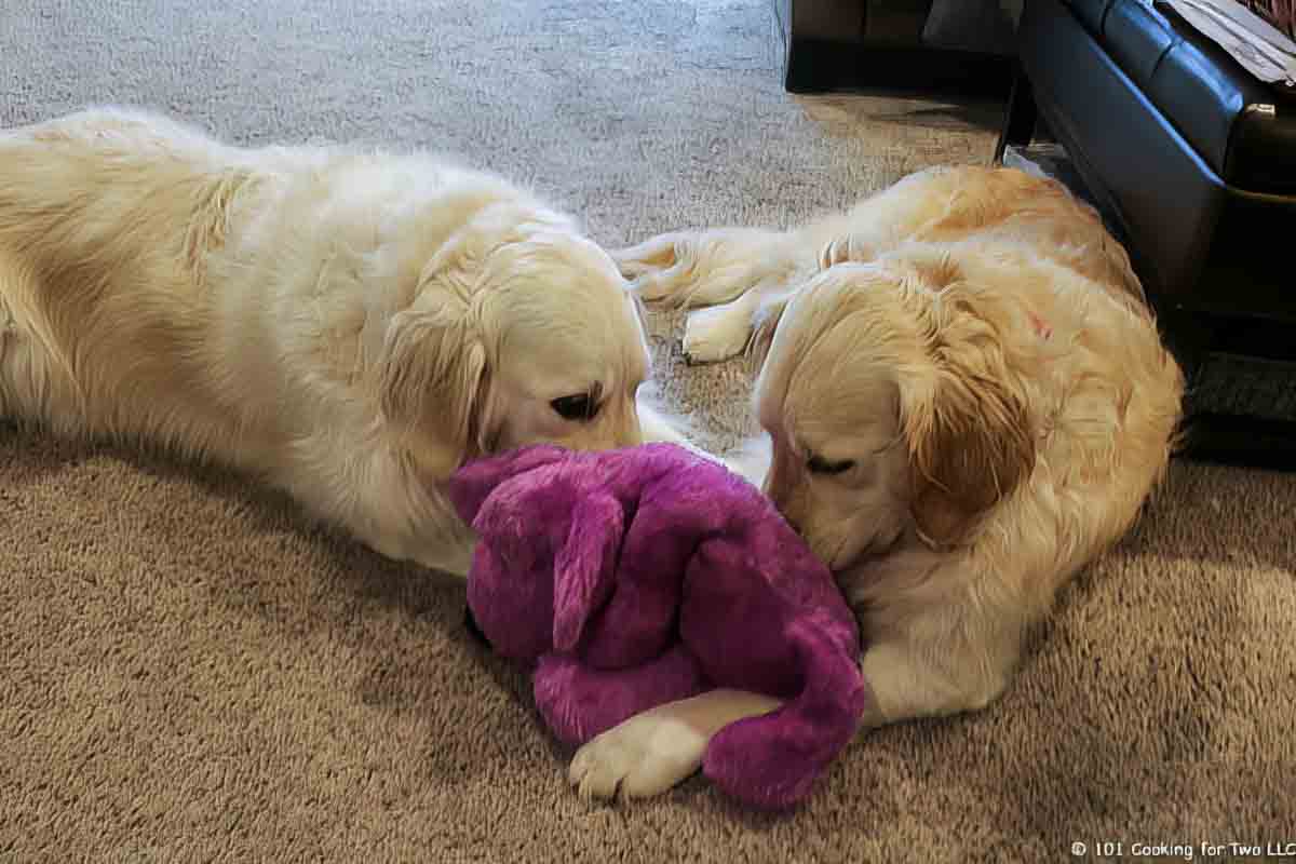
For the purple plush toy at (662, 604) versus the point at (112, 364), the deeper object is the point at (112, 364).
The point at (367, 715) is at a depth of 1140 mm.
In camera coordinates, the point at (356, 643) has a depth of 1196 mm.
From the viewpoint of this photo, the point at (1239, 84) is 1199 mm away.
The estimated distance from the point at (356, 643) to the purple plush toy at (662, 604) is 258 mm.
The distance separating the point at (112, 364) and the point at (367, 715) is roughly 424 mm.
